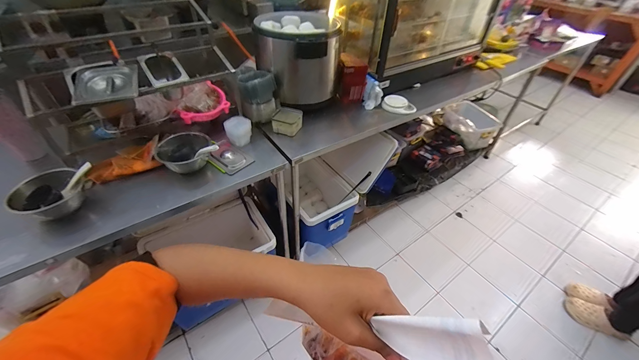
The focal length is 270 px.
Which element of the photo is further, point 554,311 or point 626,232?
point 626,232

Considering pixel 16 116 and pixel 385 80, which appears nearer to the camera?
pixel 16 116

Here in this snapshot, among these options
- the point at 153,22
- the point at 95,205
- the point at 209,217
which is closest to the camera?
the point at 95,205

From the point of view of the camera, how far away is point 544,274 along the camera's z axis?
154.4 centimetres

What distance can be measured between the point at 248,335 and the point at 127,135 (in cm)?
101.0

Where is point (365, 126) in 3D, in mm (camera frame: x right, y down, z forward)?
(209, -242, 1236)

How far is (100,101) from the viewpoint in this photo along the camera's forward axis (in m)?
0.76

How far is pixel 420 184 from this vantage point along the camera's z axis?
1.83m

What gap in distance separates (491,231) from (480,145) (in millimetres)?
703

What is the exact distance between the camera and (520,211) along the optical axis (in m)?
1.88

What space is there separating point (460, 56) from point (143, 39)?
74.07 inches

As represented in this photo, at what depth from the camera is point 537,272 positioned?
1.55 meters

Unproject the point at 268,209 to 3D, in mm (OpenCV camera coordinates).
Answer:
(-364, 207, 1926)

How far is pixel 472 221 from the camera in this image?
1810 mm

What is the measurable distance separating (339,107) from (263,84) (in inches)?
13.44

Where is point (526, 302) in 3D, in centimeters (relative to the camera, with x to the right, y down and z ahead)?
(110.2, 65.0, 144.8)

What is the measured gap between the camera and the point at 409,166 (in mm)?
1930

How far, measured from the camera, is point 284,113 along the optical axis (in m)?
1.09

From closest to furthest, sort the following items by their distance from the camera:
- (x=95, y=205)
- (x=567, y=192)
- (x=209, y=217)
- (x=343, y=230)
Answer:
(x=95, y=205) < (x=209, y=217) < (x=343, y=230) < (x=567, y=192)

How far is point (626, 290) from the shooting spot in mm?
1254

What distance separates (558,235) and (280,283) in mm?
2150

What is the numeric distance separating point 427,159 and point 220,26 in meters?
1.73

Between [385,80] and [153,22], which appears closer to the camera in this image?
[385,80]
